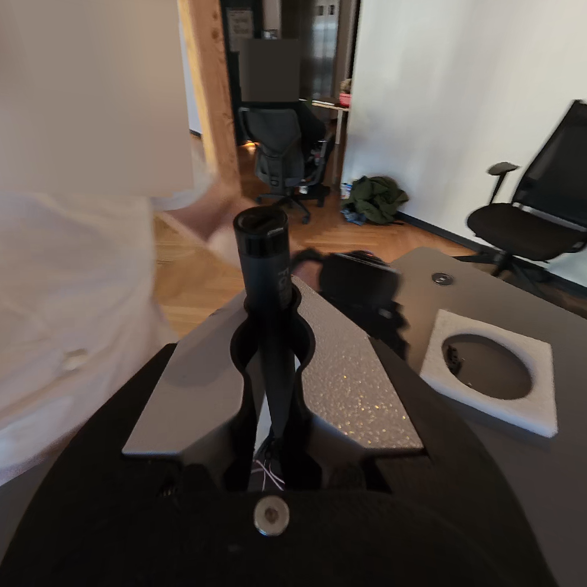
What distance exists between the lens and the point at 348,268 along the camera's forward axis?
0.556 ft

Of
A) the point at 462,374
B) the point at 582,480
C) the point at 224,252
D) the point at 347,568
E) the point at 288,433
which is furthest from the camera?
the point at 224,252

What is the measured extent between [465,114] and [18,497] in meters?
2.771

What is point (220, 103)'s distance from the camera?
198.7 centimetres

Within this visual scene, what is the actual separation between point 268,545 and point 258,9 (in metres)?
5.478

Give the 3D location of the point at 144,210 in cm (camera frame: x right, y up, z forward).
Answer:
(-15.6, 8.6, 30.9)

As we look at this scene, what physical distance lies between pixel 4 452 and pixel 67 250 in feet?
0.562

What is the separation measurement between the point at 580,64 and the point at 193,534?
100.65 inches

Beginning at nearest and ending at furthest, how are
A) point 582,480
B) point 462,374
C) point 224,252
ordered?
point 582,480, point 462,374, point 224,252

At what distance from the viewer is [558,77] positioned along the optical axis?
1792mm

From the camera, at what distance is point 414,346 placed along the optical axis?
0.362 meters

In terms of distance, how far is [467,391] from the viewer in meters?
0.303

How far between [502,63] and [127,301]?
255.9 centimetres

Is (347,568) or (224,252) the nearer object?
(347,568)

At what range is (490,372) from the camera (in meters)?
0.337

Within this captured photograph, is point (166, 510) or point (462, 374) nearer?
point (166, 510)

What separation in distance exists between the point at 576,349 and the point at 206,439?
1.505 ft

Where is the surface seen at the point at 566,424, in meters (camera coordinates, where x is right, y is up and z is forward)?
(0.257, -0.125, 0.293)

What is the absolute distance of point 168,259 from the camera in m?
2.360

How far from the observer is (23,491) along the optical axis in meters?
0.234

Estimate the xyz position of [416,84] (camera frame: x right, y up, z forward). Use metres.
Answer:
(0.893, 1.520, 2.323)

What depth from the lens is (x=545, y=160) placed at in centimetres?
191.2
